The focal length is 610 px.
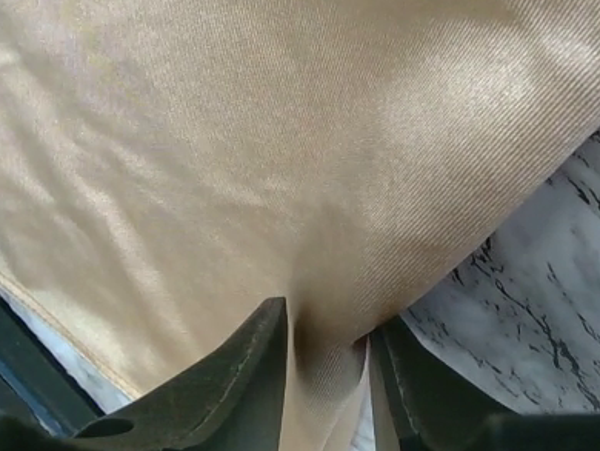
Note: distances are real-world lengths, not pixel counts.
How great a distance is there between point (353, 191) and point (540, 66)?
0.160 feet

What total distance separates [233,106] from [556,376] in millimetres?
95

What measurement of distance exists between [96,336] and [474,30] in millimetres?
201

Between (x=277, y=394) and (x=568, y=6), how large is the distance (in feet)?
0.301

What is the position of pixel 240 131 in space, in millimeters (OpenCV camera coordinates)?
(-14, -22, 143)

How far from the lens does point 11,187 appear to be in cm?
22.4

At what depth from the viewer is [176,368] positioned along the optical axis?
22.3cm

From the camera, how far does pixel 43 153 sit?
200mm

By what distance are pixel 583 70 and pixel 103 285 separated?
0.593 feet

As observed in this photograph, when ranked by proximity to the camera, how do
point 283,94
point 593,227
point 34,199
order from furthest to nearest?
1. point 34,199
2. point 283,94
3. point 593,227

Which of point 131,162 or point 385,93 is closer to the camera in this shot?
point 385,93

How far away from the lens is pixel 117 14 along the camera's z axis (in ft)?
0.488

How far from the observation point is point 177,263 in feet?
0.617

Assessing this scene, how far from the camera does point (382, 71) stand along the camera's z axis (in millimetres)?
113

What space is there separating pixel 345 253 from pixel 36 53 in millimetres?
109

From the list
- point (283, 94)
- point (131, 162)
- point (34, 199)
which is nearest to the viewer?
point (283, 94)

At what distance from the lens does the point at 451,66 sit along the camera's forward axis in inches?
4.02

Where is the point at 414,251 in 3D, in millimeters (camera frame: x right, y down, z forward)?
(23, 5, 121)

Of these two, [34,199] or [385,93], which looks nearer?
[385,93]

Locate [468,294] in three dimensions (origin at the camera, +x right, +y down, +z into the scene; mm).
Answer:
(37, 15, 130)

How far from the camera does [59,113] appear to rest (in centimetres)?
18.5

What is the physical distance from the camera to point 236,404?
8.6cm

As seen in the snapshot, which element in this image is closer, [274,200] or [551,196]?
[551,196]
